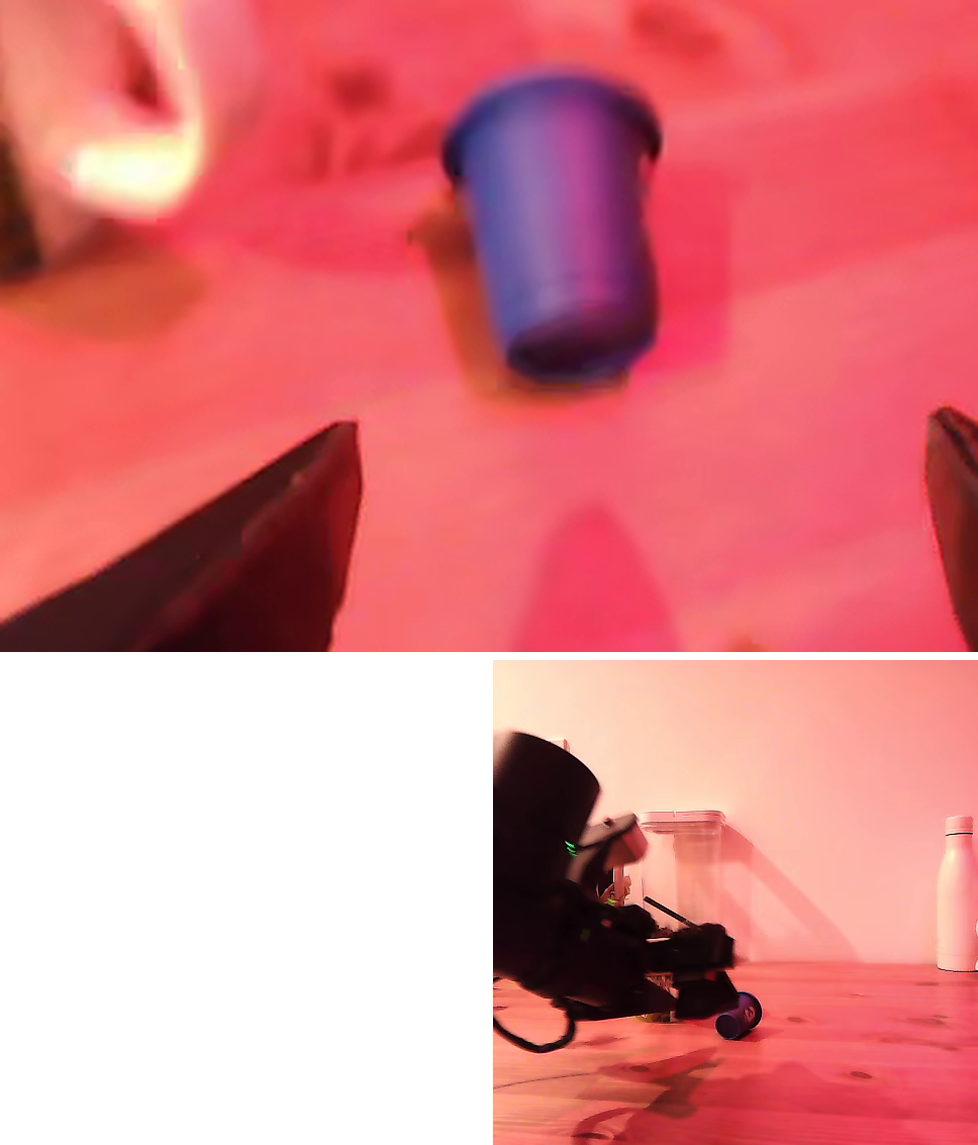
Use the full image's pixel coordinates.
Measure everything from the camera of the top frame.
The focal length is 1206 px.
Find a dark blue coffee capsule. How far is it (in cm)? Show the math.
Location: (559, 216)
Opposite edges: (550, 71), (550, 381)
Span in the image = 381 − 71 = 310 px
Physical span ≈ 4.7 cm
Distance from the camera = focal length × physical span / span in the image = 1206 × 4.7 / 310 = 18.3 cm
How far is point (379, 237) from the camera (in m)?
0.203
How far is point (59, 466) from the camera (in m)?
0.168
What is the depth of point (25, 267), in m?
0.190
